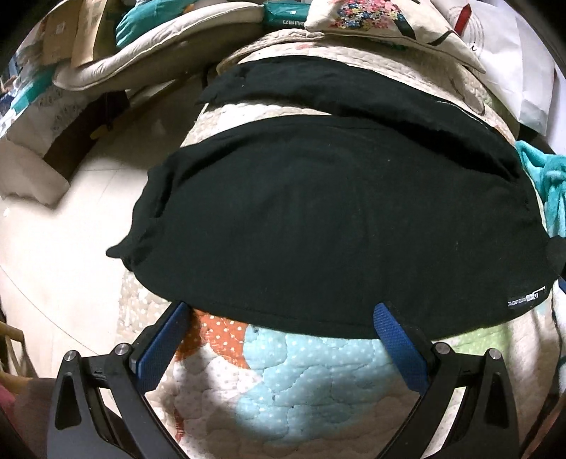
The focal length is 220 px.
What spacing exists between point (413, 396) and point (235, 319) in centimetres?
11.4

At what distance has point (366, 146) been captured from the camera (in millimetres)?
156

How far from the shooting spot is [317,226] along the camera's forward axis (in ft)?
0.41

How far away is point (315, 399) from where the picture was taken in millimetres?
85

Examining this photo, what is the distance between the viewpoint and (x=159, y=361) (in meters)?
0.07

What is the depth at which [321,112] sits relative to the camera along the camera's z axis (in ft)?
0.60

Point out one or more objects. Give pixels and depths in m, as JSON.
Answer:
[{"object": "quilted bed cover", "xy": [283, 374], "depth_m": 0.092}]

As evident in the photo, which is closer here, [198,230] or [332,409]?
[332,409]

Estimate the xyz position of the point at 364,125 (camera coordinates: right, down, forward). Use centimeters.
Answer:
(7.5, -10.1, 16.8)

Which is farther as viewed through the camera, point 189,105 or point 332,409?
point 189,105

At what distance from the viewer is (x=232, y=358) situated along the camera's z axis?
9.6 centimetres

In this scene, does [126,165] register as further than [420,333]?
Yes

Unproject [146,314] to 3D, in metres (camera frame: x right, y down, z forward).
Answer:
(-0.087, 0.050, 0.114)

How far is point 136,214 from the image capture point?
149 millimetres

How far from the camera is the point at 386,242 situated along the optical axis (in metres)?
0.12

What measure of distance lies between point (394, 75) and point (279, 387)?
44.7 cm

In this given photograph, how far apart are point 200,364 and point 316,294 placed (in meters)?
0.07

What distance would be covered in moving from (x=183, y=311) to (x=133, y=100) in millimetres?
1327
